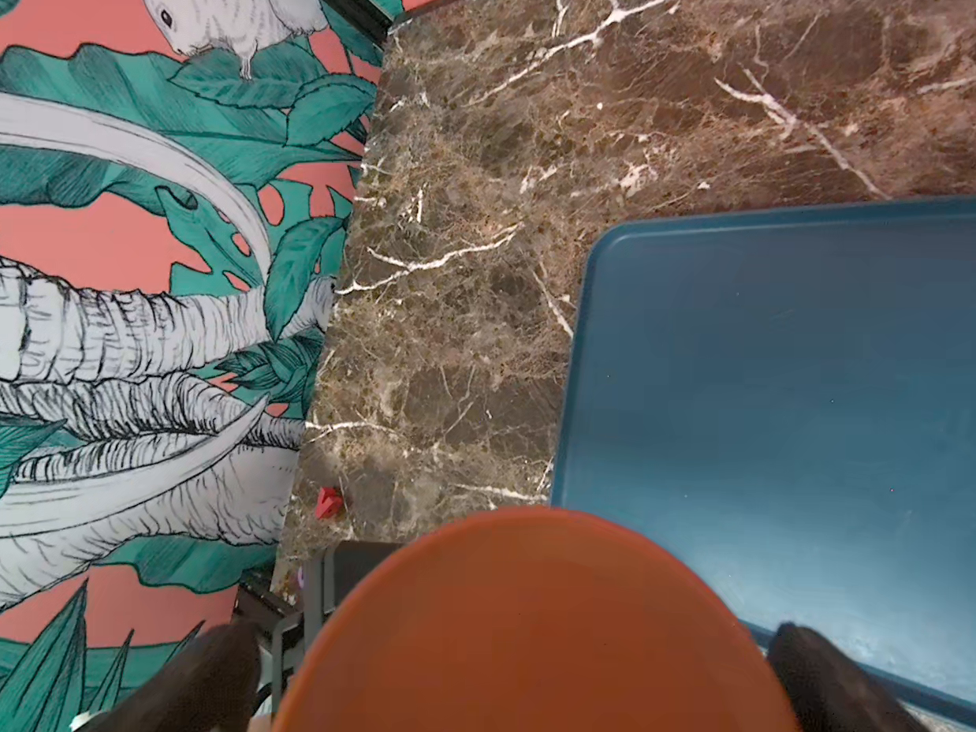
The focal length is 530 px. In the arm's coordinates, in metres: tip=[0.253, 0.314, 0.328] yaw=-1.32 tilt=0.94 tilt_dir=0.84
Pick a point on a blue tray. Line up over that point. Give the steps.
Blue tray: pixel (929, 417)
Where the gripper would land: (811, 545)
Gap right in the image: about 0.070 m
Gap up in the image: about 0.070 m
Image right, in the arm's axes = (cos(yaw), sin(yaw)) = (cos(-1.32), sin(-1.32)) = (0.248, -0.969)
Image up, in the arm's axes = (-sin(yaw), cos(yaw)) = (0.969, 0.248)
Move = gap right * image right + gap up * image up = 0.070 * (0.248, -0.969) + 0.070 * (0.969, 0.248) = (0.085, -0.050) m
Target = tip + move = (0.253, 0.314) + (0.085, -0.050) = (0.338, 0.264) m
Length of the move = sqrt(0.085^2 + (-0.050)^2) = 0.099 m
Lined up already (within 0.02 m)? 0.099 >= 0.02, so no
